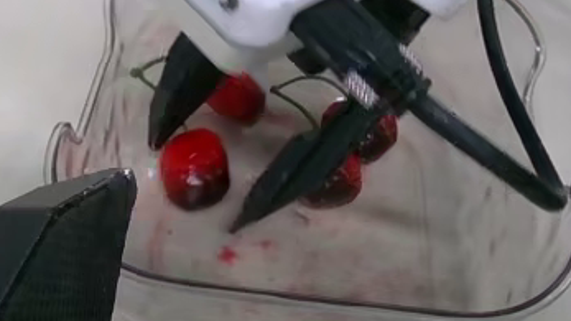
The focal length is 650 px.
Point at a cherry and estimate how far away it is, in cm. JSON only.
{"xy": [193, 162], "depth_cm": 24.1}
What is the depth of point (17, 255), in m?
0.067
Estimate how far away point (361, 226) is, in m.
0.259
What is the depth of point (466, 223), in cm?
26.6
